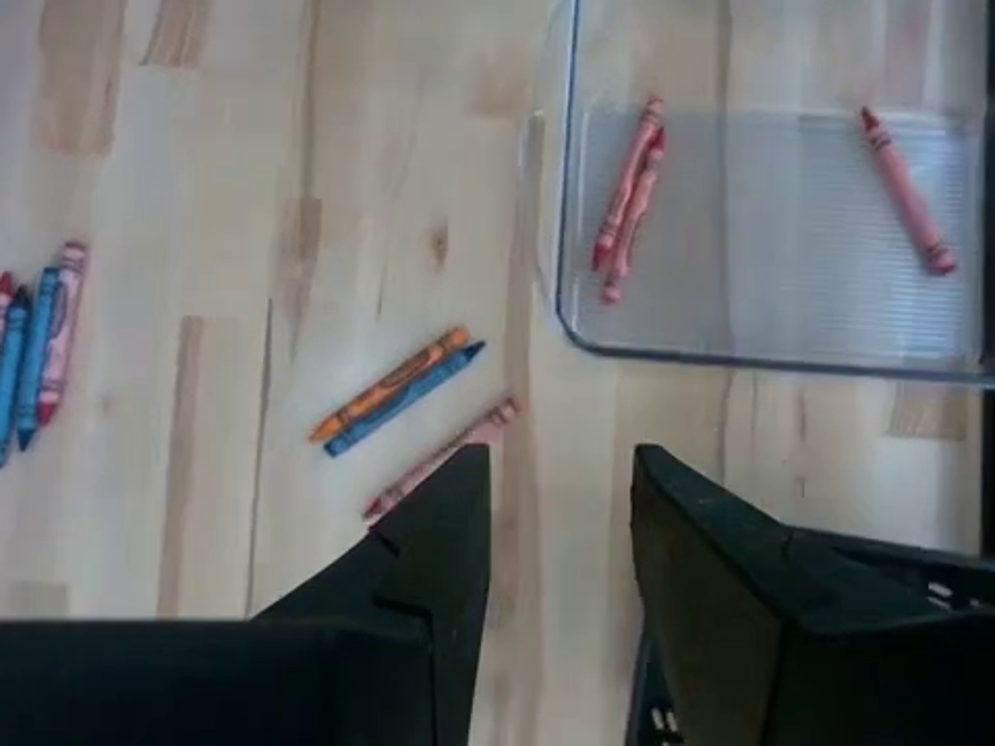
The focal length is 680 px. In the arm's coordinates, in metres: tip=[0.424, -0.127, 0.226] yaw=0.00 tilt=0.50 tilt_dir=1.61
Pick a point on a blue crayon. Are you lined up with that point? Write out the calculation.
Blue crayon: at (19, 311)
Going straight down, the gripper lands at: (538, 470)
Gap right in the image ≈ -0.256 m
Gap up in the image ≈ 0.077 m
Image right, in the arm's axes = (cos(yaw), sin(yaw)) = (cos(0.00), sin(0.00)) = (1.000, 0.000)
Image up, in the arm's axes = (-sin(yaw), cos(yaw)) = (0.000, 1.000)
Move = gap right × image right + gap up × image up = -0.256 × (1.000, 0.000) + 0.077 × (0.000, 1.000) = (-0.256, 0.077) m
New position = tip + move = (0.424, -0.127) + (-0.256, 0.077) = (0.168, -0.050) m
Length of the move = √((-0.256)² + 0.077²) = 0.267 m
Lined up (within 0.02 m)? 0.267 ≥ 0.02, so no
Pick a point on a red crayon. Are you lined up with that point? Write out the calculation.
Red crayon: at (913, 206)
Going straight down, the gripper lands at: (538, 470)
Gap right in the image ≈ 0.188 m
Gap up in the image ≈ 0.131 m
Image right, in the arm's axes = (cos(yaw), sin(yaw)) = (cos(0.00), sin(0.00)) = (1.000, 0.000)
Image up, in the arm's axes = (-sin(yaw), cos(yaw)) = (0.000, 1.000)
Move = gap right × image right + gap up × image up = 0.188 × (1.000, 0.000) + 0.131 × (0.000, 1.000) = (0.188, 0.131) m
New position = tip + move = (0.424, -0.127) + (0.188, 0.131) = (0.612, 0.004) m
Length of the move = √(0.188² + 0.131²) = 0.229 m
Lined up (within 0.02 m)? 0.229 ≥ 0.02, so no
